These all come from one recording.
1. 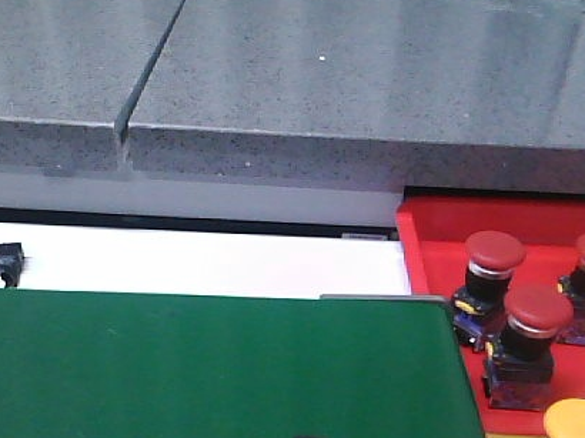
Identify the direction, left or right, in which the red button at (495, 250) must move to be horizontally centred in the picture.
left

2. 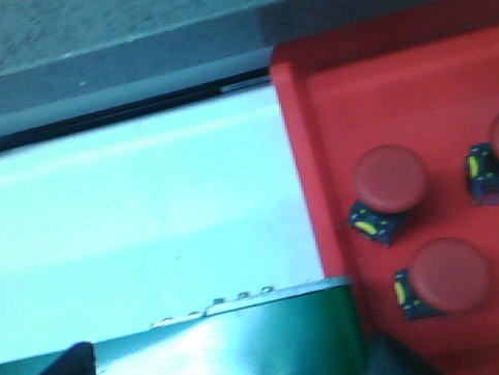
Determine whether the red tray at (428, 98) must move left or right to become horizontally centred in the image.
left

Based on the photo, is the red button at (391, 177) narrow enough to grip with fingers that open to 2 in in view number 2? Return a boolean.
true

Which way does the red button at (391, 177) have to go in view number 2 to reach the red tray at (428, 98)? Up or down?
up

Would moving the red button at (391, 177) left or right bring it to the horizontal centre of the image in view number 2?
left

